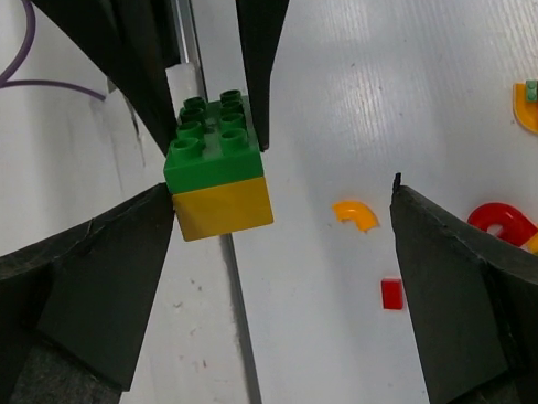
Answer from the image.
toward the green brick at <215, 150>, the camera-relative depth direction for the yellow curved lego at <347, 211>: closer
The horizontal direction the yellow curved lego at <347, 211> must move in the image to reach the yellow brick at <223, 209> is left.
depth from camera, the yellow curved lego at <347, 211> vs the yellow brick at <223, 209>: farther
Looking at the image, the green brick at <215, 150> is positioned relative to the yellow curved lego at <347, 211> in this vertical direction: up.
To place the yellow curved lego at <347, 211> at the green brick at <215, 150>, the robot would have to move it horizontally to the left in the image.
